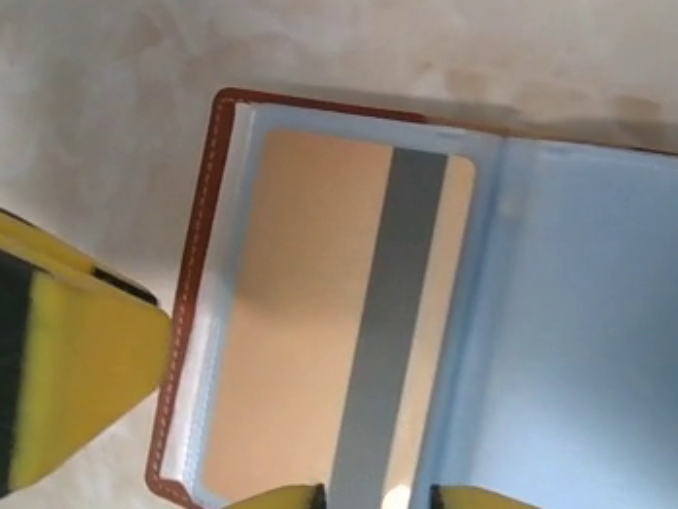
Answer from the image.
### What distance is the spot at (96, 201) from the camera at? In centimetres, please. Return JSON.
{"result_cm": 21.8}

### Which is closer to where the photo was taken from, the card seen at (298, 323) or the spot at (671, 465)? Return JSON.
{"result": "spot at (671, 465)"}

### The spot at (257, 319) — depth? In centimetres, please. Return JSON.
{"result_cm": 17.5}

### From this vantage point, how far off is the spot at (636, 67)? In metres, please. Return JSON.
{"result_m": 0.141}

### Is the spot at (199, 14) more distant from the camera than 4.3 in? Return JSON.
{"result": true}

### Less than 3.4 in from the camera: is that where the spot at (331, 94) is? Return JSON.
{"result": false}

